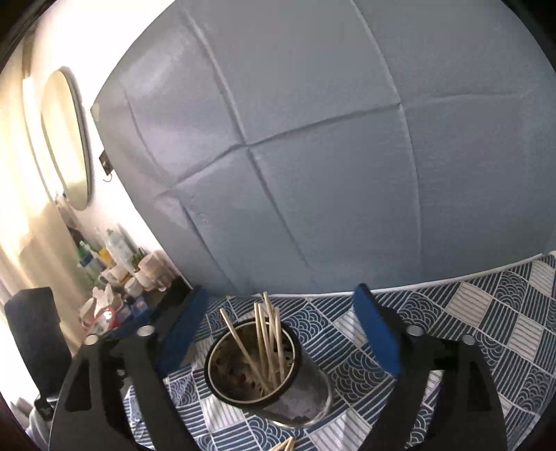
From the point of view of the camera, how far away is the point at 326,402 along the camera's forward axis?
0.727 feet

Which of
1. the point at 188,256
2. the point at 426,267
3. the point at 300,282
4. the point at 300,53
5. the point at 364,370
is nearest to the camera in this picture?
the point at 300,53

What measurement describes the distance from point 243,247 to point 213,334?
22.2 centimetres

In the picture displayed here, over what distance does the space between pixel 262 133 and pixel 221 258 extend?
0.286m

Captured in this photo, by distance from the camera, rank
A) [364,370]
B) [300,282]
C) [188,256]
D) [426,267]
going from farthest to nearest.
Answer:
[188,256]
[300,282]
[426,267]
[364,370]

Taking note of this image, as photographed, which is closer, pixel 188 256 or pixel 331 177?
pixel 331 177

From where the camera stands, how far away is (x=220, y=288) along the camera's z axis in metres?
0.532

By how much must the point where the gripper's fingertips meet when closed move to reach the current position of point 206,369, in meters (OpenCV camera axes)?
(-0.077, 0.113, 0.056)

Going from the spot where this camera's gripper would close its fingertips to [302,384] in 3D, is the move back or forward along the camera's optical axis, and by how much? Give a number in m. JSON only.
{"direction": "forward", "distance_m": 0.036}

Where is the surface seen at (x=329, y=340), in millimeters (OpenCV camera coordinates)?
(91, 190, 328)

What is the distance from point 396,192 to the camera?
0.247 meters

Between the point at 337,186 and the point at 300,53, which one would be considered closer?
the point at 300,53

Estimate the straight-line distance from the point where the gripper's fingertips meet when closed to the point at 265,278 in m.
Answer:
0.319

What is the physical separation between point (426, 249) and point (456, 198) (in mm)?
99

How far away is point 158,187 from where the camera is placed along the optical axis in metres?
0.388

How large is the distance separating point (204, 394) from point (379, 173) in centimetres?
47.2

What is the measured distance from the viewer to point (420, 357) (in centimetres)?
5.7

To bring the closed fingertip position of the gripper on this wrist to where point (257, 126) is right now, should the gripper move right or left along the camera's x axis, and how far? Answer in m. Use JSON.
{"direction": "left", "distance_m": 0.027}

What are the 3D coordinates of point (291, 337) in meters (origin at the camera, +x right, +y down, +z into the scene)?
(0.014, 0.105, 0.191)

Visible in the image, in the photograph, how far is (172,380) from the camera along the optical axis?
34.2cm

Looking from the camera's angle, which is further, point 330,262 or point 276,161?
point 330,262

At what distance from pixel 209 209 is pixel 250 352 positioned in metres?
0.254

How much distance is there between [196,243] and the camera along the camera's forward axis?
0.451 m

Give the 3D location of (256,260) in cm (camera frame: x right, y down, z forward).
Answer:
(-4.1, 5.9, 41.6)

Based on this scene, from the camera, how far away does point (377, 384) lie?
0.738 ft

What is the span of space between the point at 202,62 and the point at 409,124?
28.6 centimetres

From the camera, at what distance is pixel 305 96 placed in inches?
8.51
